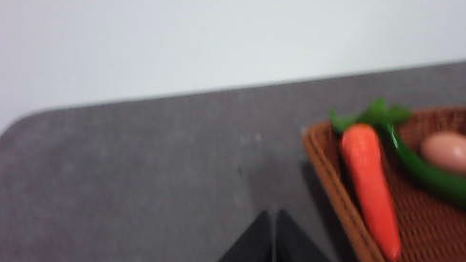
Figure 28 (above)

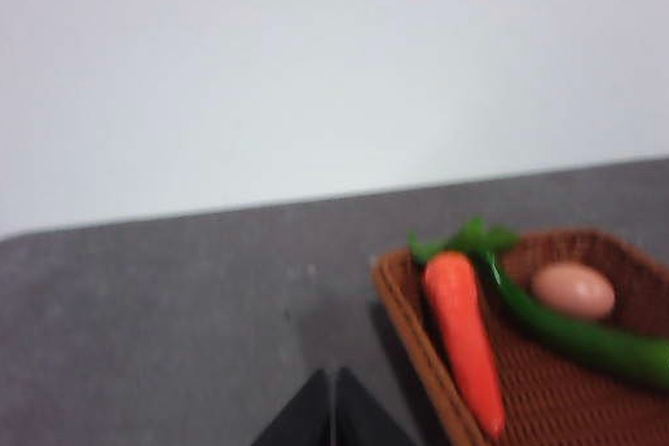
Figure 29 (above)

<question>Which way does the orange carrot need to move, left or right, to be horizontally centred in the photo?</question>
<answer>left</answer>
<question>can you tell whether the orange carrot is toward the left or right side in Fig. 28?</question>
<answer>right</answer>
